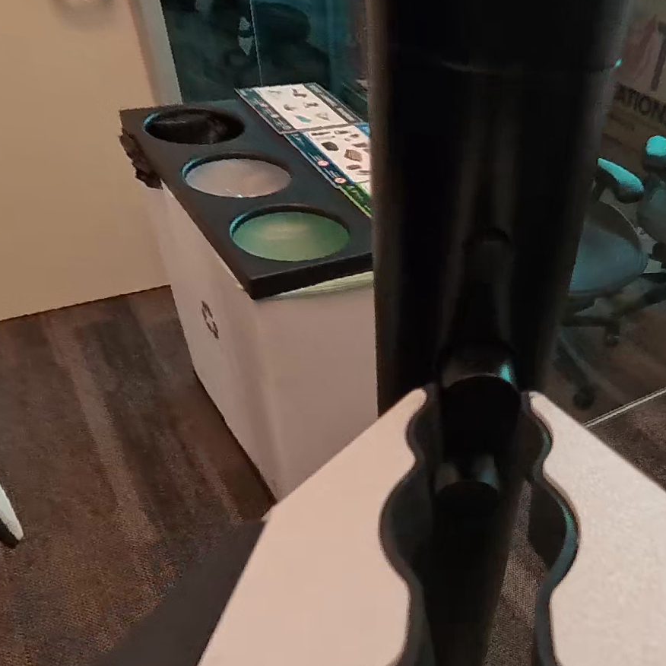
1. Let me know the depth of the point at 439,276.
[A] 13.6 cm
[B] 9.0 cm
[C] 30.6 cm
[D] 20.4 cm
A
2. Let me know the depth of the point at 560,70.
[A] 2.4 cm
[B] 11.2 cm
[C] 4.0 cm
[D] 6.7 cm
B
3. Let me know the depth of the point at 204,198.
[A] 76.9 cm
[B] 135.7 cm
B
4. Let me know the depth of the point at 100,189.
[A] 116.7 cm
[B] 165.2 cm
[C] 82.4 cm
[D] 233.8 cm
D
5. Let me know the depth of the point at 363,397.
[A] 307.4 cm
[B] 136.6 cm
[C] 205.0 cm
B
6. Let me know the depth of the point at 378,490.
[A] 9.9 cm
[B] 3.4 cm
[C] 5.8 cm
[D] 17.1 cm
A
7. is the point at 568,610 closer than 20 cm to the camera
[A] No
[B] Yes
B
8. Straight-line distance, the point at 439,276 to the point at 560,70?
[A] 2.2 cm
[B] 4.4 cm
[C] 17.9 cm
[D] 8.9 cm
B
